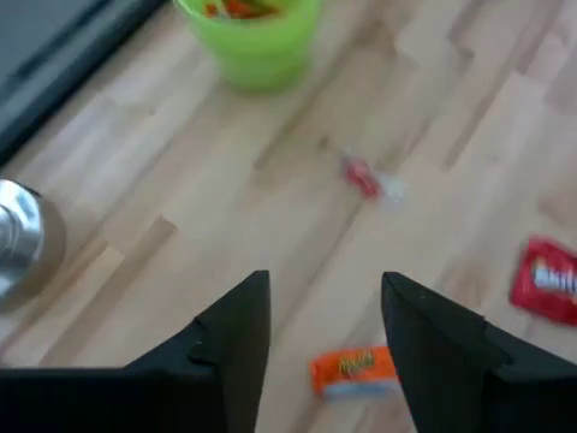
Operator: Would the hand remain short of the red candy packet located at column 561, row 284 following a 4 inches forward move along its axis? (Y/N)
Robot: Y.
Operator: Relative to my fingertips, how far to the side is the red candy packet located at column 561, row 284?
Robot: Right: 232 millimetres.
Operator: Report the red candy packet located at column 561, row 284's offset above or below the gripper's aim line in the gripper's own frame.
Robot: Down: 118 millimetres.
